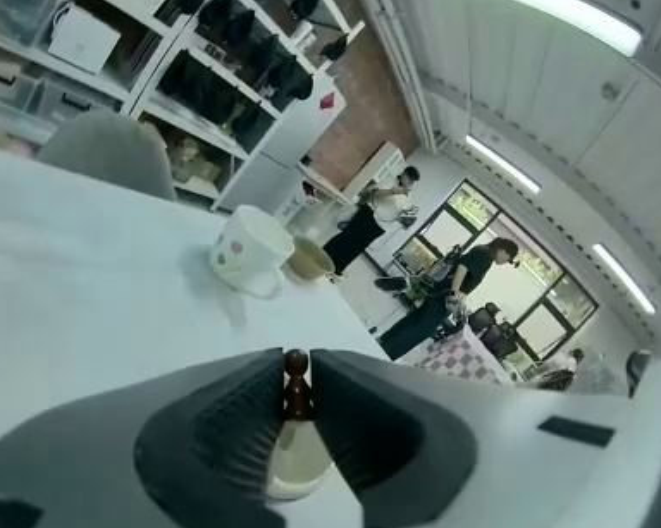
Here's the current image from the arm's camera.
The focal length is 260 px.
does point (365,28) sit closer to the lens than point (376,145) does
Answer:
Yes
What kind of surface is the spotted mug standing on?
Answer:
It is standing on a smooth white tabletop.
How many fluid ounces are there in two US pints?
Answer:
There are 32 US fluid ounces in two US pints.
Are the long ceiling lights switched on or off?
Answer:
Switched on
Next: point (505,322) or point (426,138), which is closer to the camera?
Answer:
point (505,322)
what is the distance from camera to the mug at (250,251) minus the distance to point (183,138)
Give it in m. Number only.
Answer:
-1.52
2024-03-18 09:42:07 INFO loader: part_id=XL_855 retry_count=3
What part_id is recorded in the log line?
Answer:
XL_855
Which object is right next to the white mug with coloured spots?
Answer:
A tan cup-like container is right next to the white mug.
